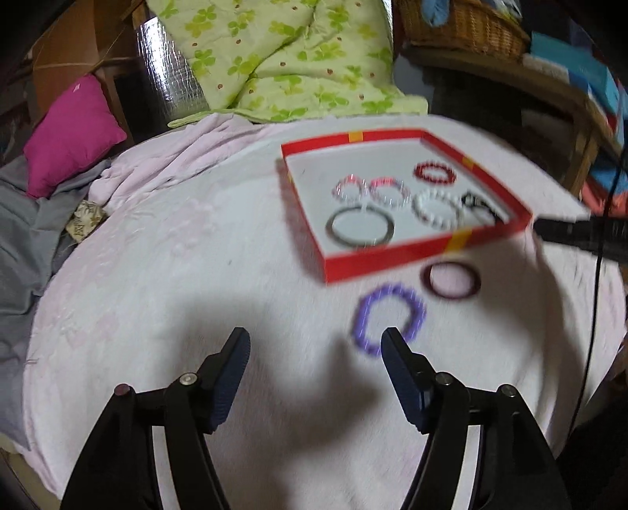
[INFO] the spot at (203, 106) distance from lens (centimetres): 70.2
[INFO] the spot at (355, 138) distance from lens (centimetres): 35.9
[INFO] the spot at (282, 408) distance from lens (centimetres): 14.0
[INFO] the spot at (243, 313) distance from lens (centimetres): 19.2
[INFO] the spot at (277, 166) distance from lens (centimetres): 35.5
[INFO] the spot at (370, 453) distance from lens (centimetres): 11.5
